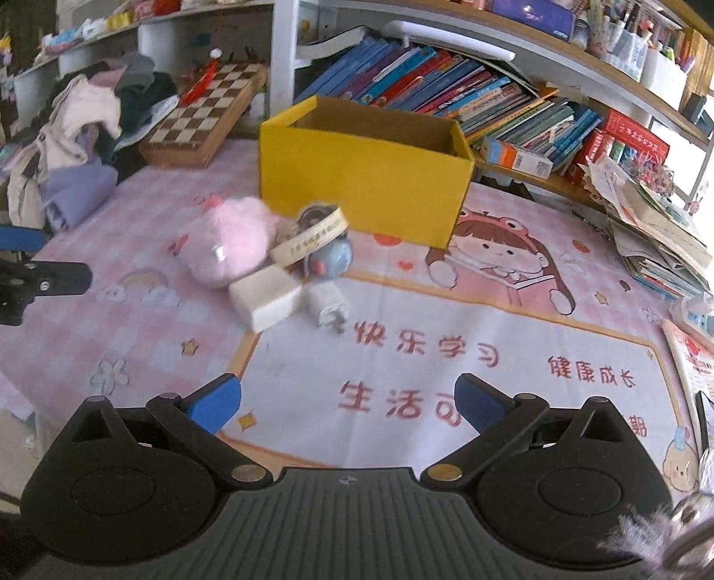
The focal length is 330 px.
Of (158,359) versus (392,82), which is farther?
(392,82)

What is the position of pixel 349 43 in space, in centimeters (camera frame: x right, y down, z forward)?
(0.9, -46.8, 48.6)

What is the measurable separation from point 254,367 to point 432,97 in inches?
23.54

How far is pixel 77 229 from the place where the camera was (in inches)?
14.17

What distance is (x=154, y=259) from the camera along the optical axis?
0.329 m

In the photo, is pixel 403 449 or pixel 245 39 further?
pixel 245 39

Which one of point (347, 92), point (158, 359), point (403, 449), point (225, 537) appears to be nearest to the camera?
point (225, 537)

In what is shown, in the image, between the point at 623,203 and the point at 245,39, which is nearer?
the point at 623,203

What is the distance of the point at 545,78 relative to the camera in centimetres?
56.9

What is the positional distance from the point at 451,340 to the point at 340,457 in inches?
5.85

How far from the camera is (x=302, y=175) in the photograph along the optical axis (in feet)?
1.189

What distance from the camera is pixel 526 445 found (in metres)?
0.066

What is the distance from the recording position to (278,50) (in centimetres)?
47.5

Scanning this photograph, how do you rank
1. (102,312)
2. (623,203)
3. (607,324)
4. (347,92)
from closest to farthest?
(102,312) → (607,324) → (623,203) → (347,92)

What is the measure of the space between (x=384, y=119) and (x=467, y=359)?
401 millimetres

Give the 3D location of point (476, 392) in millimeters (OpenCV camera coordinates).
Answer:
(48, 35, 112)

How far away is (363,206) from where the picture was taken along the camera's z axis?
37.6cm

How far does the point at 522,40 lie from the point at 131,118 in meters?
0.772

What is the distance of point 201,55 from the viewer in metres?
0.729

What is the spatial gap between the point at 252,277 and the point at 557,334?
32.0 centimetres

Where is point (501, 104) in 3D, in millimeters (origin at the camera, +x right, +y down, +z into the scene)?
(315, -387, 534)

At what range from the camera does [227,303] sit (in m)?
0.297

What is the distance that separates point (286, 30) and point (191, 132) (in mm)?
251
